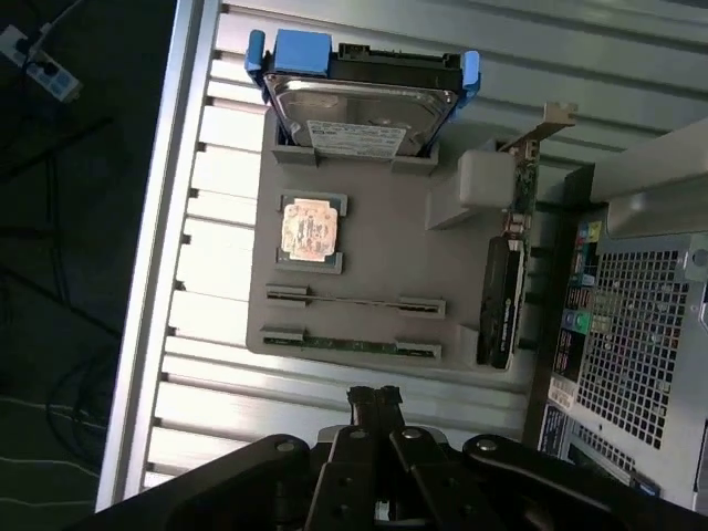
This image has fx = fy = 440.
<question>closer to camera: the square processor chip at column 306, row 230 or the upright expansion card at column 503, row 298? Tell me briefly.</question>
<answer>The upright expansion card, I think.</answer>
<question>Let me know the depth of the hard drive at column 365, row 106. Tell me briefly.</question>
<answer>About 9.3 inches.</answer>
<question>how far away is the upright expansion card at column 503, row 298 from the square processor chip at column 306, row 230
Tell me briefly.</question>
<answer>About 6.1 inches.</answer>
